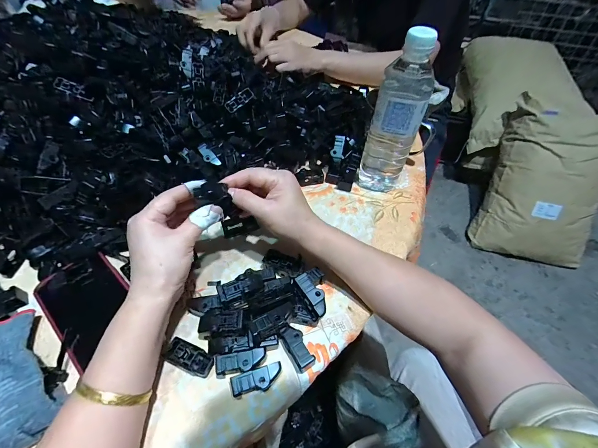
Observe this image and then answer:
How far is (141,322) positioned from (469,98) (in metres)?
1.890

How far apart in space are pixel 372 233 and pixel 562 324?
1263mm

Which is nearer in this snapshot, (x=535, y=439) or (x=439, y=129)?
(x=535, y=439)

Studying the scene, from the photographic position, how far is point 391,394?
0.541 m

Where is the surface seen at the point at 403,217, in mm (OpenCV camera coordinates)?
(153, -9, 428)

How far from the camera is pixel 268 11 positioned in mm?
729

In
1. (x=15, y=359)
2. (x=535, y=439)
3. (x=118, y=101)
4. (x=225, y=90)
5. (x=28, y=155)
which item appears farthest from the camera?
(x=225, y=90)

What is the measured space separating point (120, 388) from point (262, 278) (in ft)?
0.515

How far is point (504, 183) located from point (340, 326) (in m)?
1.303

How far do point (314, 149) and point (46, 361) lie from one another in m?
0.429

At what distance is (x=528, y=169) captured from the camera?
4.193 feet

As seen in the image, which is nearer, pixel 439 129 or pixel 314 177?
pixel 314 177

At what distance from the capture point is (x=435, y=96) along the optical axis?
0.821 m

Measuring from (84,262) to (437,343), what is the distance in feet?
1.350

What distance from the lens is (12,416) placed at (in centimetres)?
24.2

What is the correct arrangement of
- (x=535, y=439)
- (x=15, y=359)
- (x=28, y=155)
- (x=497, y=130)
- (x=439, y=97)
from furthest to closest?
(x=497, y=130) → (x=439, y=97) → (x=28, y=155) → (x=15, y=359) → (x=535, y=439)

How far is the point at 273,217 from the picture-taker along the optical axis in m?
0.303

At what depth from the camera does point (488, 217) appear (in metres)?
1.306

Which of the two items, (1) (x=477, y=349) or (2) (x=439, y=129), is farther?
(2) (x=439, y=129)

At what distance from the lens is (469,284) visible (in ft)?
4.173

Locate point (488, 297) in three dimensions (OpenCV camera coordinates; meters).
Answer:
(0.811, 0.313, 1.251)

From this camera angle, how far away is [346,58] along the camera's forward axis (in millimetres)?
767

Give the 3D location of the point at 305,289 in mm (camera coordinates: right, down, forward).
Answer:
(6, 69, 308)
